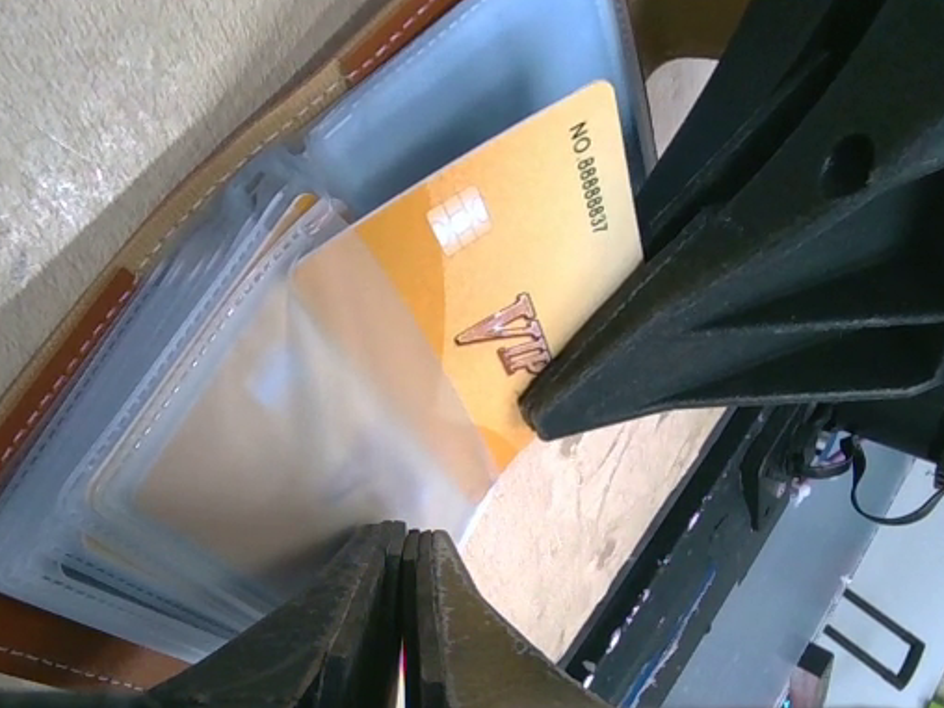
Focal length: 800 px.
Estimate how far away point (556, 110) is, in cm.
11.4
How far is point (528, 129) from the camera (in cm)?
11.5
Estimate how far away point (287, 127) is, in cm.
12.2
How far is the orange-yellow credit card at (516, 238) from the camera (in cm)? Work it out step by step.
Actual span ≈ 4.6 cm
Edge pixels: (426, 340), (619, 124)
Span in the image = √((619 − 426)² + (340 − 124)²) = 290 px
Depth = focal length × actual span ÷ span in the image = 800 × 4.6 ÷ 290 = 12.7 cm
